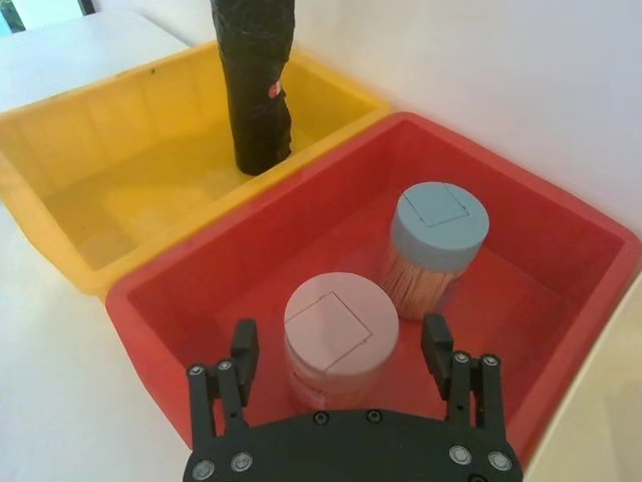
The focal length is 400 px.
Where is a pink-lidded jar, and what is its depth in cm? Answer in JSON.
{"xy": [342, 320], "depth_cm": 16.8}
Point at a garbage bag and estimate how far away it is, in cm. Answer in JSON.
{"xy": [255, 29], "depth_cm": 24.0}
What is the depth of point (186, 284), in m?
0.215
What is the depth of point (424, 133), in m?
0.284
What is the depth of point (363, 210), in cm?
32.0
